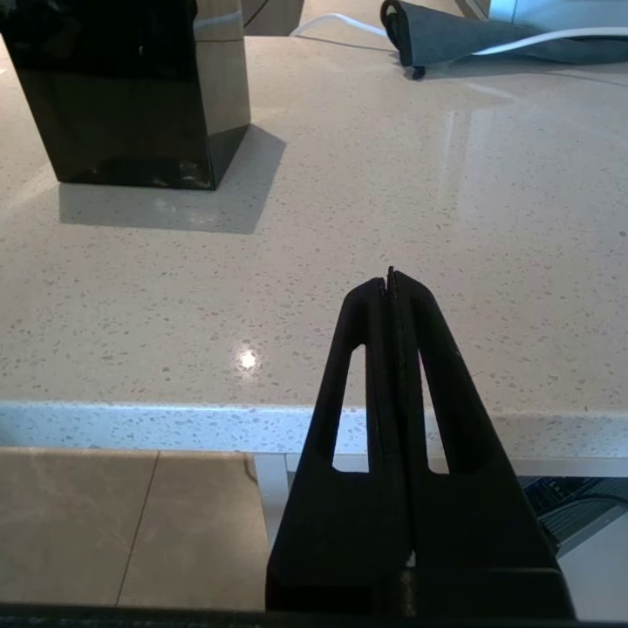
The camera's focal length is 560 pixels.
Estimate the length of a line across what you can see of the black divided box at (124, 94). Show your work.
Real span ≈ 16.2 cm
Opposite edges: (25, 94), (248, 94)
Span in pixels = 248 - 25 = 223 px
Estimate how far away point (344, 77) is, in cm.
58.6
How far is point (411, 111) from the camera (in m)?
0.521
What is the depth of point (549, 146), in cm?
47.1
